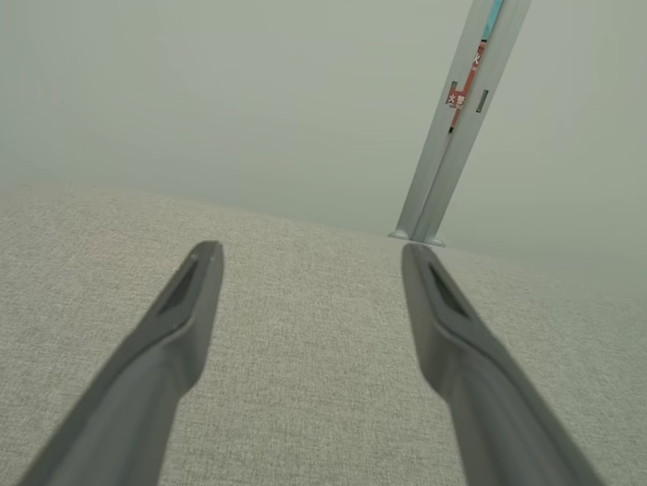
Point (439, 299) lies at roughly 8.9 centimetres from the camera.
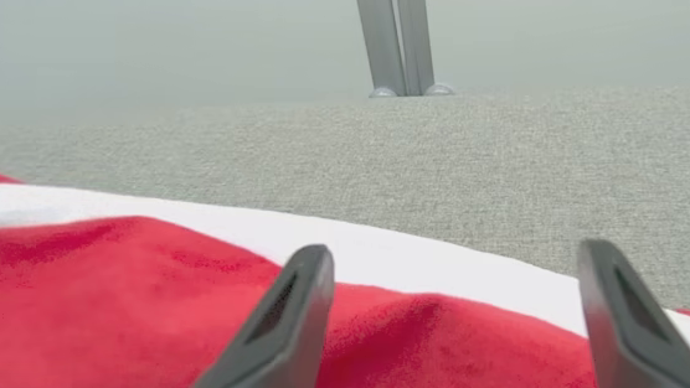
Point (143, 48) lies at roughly 79.1 centimetres from the camera.
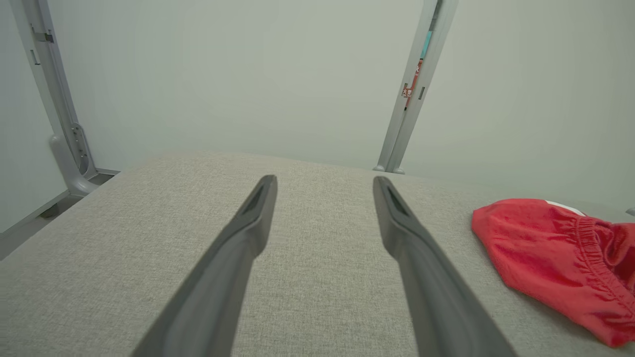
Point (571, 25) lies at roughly 58.1 centimetres from the camera.
